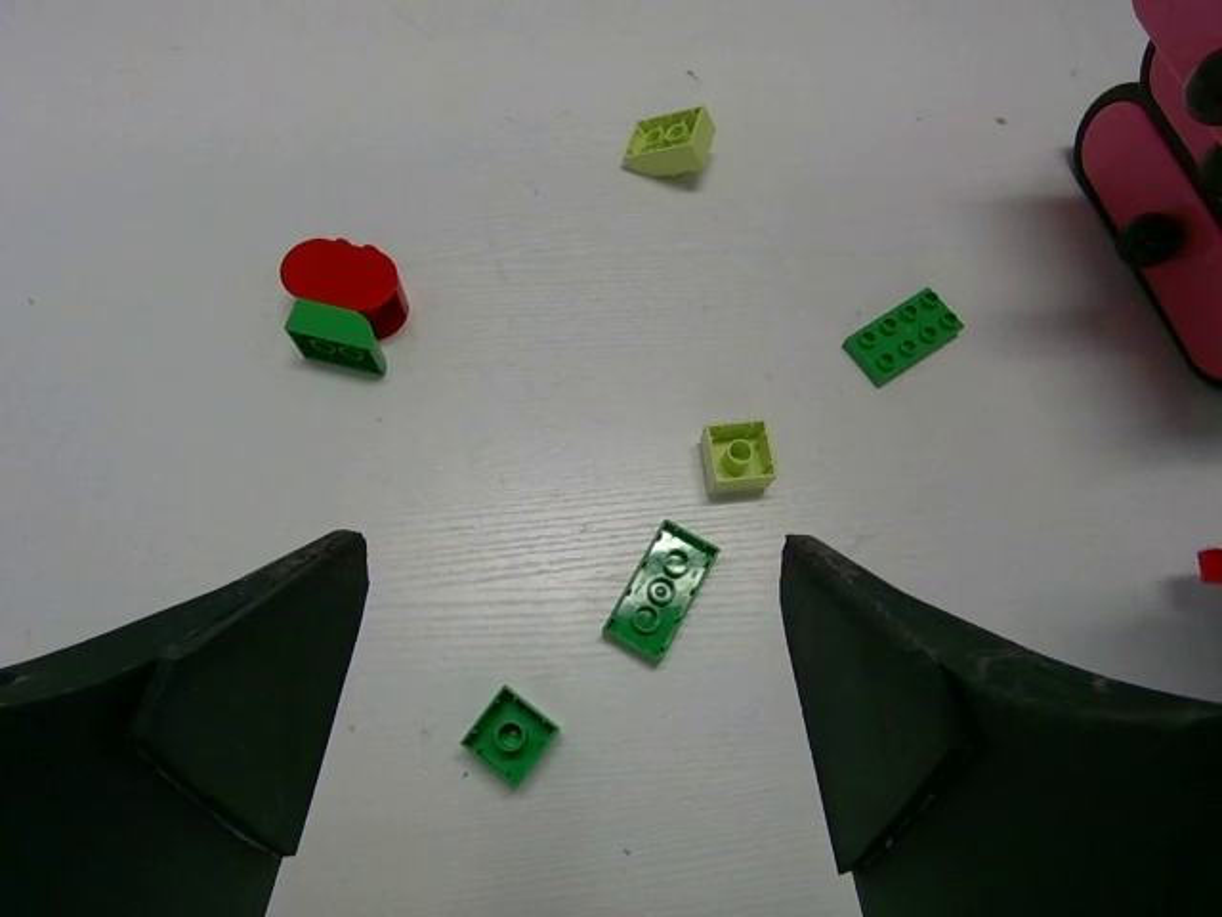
<question>Would a gripper starting at the right edge of the image have more or less risk of hitting the red round brick located at [333, 272] than one at the left edge?</question>
<answer>less</answer>
<question>If each object's y is its pixel distance from the top edge of the image, which is nearer zero, the green brick located at [673, 572] or the red round brick located at [333, 272]?</question>
<answer>the red round brick</answer>
<question>After the red round brick located at [333, 272] and the green brick located at [673, 572] trade places, the red round brick located at [333, 272] ends up on which side of where it started in the image, left or right?</question>
<answer>right</answer>
